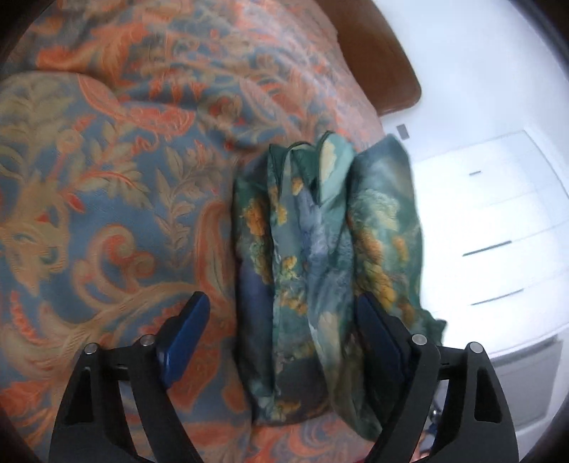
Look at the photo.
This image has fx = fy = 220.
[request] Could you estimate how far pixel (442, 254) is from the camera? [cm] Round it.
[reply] 142 centimeters.
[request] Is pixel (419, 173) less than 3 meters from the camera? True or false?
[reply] True.
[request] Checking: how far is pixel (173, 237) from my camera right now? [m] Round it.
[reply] 0.11 meters.
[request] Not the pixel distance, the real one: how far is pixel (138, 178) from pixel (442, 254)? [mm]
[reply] 1916 millimeters.
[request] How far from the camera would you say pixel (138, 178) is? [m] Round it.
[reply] 0.10 meters.
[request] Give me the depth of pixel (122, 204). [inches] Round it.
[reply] 4 inches.
